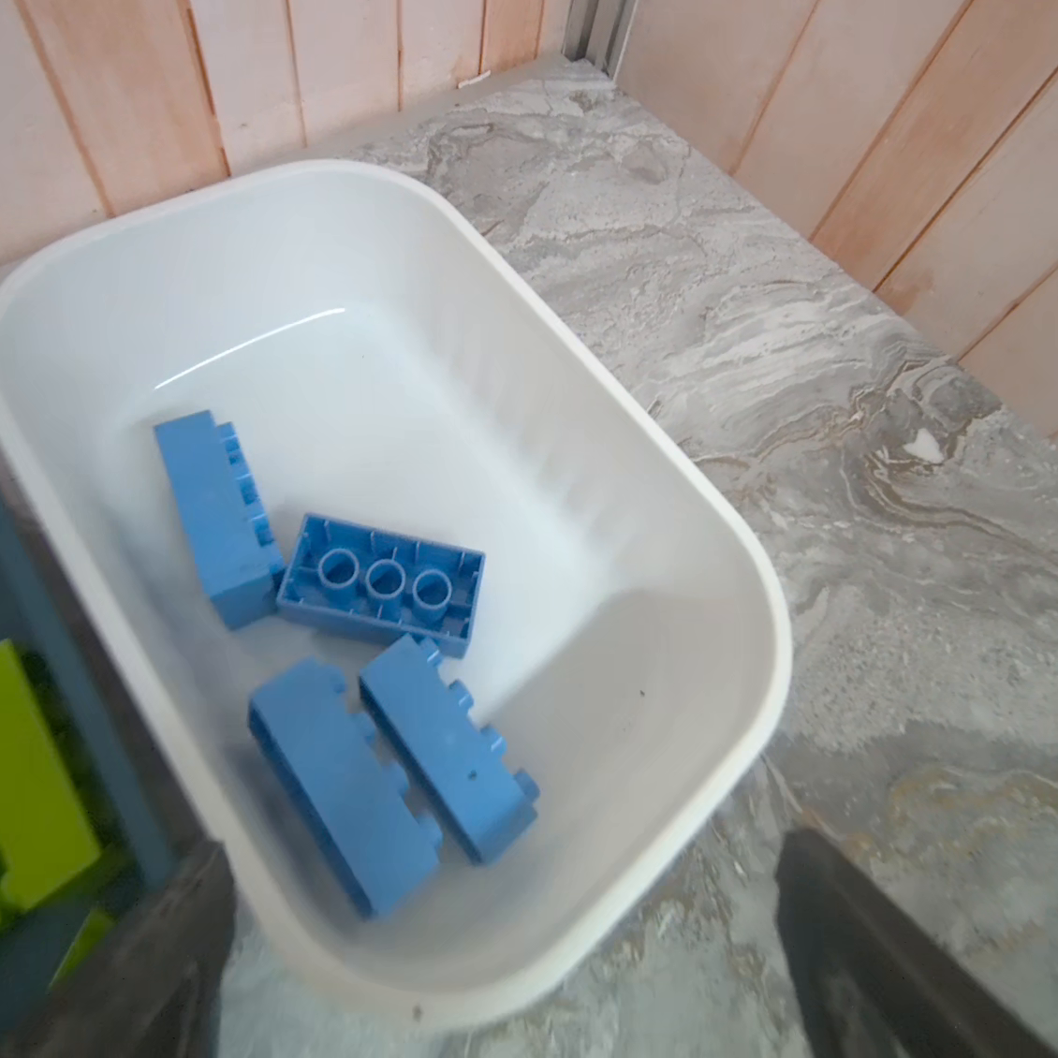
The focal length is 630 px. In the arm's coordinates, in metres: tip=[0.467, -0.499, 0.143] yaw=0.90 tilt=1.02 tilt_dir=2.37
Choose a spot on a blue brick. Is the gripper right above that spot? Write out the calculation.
Blue brick: at (377, 844)
Where the gripper would land: (449, 891)
Gap right in the picture ≈ -0.022 m
Gap up in the picture ≈ 0.008 m
Picture right, in the arm's axes = (cos(yaw), sin(yaw)) = (cos(0.90), sin(0.90)) = (0.622, 0.783)
Picture up, in the arm's axes = (-sin(yaw), cos(yaw)) = (-0.783, 0.622)
Move = gap right * picture right + gap up * picture up = -0.022 * (0.622, 0.783) + 0.008 * (-0.783, 0.622) = (-0.020, -0.012) m
New position = tip + move = (0.467, -0.499) + (-0.020, -0.012) = (0.447, -0.511) m
Distance to move = sqrt((-0.020)^2 + (-0.012)^2) = 0.023 m
Lined up (within 0.02 m)? 0.023 >= 0.02, so no
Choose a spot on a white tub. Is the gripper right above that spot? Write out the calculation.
White tub: at (302, 299)
Where the gripper would land: (449, 891)
Gap right in the picture ≈ -0.072 m
Gap up in the picture ≈ 0.201 m
Picture right, in the arm's axes = (cos(yaw), sin(yaw)) = (cos(0.90), sin(0.90)) = (0.622, 0.783)
Picture up, in the arm's axes = (-sin(yaw), cos(yaw)) = (-0.783, 0.622)
Move = gap right * picture right + gap up * picture up = -0.072 * (0.622, 0.783) + 0.201 * (-0.783, 0.622) = (-0.202, 0.069) m
New position = tip + move = (0.467, -0.499) + (-0.202, 0.069) = (0.265, -0.430) m
Distance to move = sqrt((-0.202)^2 + 0.069^2) = 0.213 m
Lined up (within 0.02 m)? 0.213 >= 0.02, so no
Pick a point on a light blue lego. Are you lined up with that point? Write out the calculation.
Light blue lego: at (483, 798)
Where the gripper would land: (449, 891)
Gap right in the picture ≈ 0.005 m
Gap up in the picture ≈ 0.019 m
Picture right, in the arm's axes = (cos(yaw), sin(yaw)) = (cos(0.90), sin(0.90)) = (0.622, 0.783)
Picture up, in the arm's axes = (-sin(yaw), cos(yaw)) = (-0.783, 0.622)
Move = gap right * picture right + gap up * picture up = 0.005 * (0.622, 0.783) + 0.019 * (-0.783, 0.622) = (-0.012, 0.016) m
New position = tip + move = (0.467, -0.499) + (-0.012, 0.016) = (0.455, -0.483) m
Distance to move = sqrt((-0.012)^2 + 0.016^2) = 0.02000 m
Lined up (within 0.02 m)? 0.02000 >= 0.02, so no
